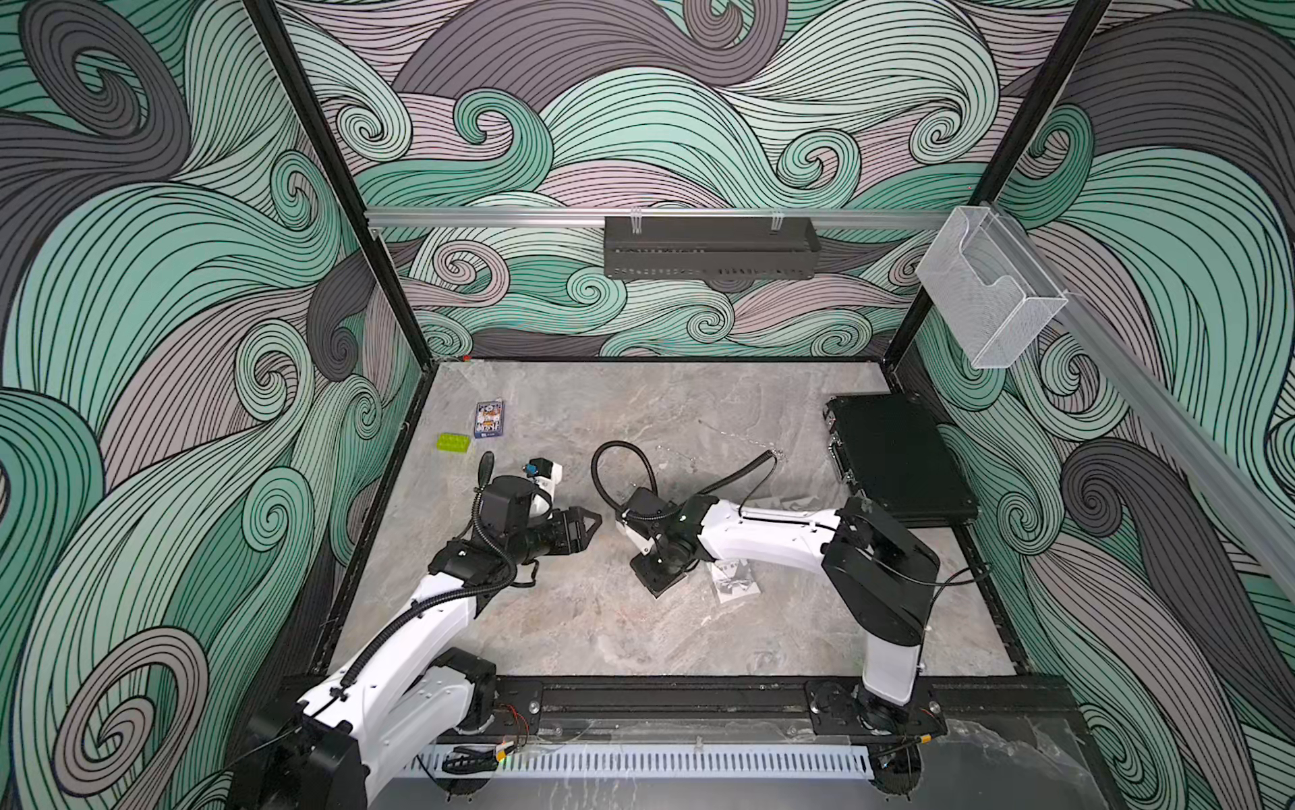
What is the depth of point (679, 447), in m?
1.079
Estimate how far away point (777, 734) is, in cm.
72.5
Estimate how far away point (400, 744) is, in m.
0.496
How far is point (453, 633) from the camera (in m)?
0.546
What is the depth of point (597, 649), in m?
0.812
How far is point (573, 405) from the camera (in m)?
1.157
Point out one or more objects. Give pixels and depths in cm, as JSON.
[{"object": "green toy building brick", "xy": [457, 444], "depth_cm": 105.5}, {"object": "blue playing card box", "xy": [490, 415], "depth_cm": 110.4}, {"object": "white slotted cable duct", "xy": [776, 758], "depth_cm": 71.4}]
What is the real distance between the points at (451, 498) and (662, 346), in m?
0.618
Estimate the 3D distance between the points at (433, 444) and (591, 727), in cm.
63.3
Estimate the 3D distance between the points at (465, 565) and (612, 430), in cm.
55.2
